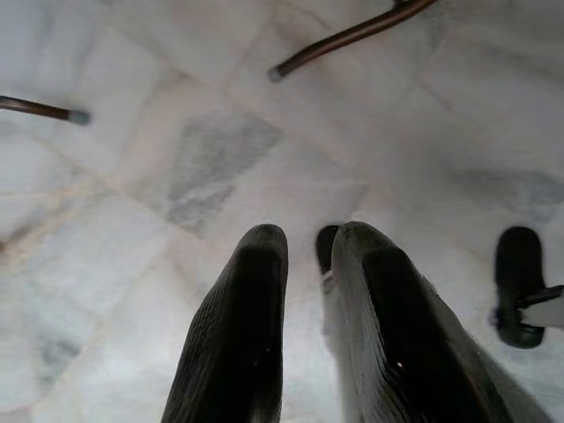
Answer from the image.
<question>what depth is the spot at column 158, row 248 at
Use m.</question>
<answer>0.687 m or so.</answer>
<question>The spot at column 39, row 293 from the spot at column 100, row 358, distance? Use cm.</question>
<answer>Approximately 18.0 cm.</answer>
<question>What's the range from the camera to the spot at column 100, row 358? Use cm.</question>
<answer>69.6 cm.</answer>
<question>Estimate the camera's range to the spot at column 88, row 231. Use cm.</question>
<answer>The camera is 70.5 cm from the spot at column 88, row 231.</answer>
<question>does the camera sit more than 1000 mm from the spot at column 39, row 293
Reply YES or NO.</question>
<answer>NO</answer>
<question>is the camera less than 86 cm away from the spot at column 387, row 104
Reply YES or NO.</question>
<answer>YES</answer>
